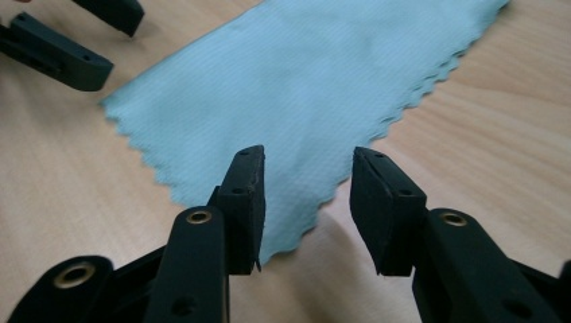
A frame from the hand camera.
Is point (492, 65) nearer than 9 cm to the camera or not? Yes or no?
No

Quick one: depth of point (170, 16) (cm)?
20.9 cm

Can you tell how far point (255, 117) is from the camera (cm)?
15.3 cm

Point (77, 203) and point (162, 34): distance (cm)?
12.6 cm

Given point (77, 203) and point (162, 34), return the one closer to the camera.
Point (77, 203)

Range to point (199, 284) (cm)?
5.1 cm

Estimate the true distance between point (170, 16) and point (199, 284). Answer in cm.
21.3 cm

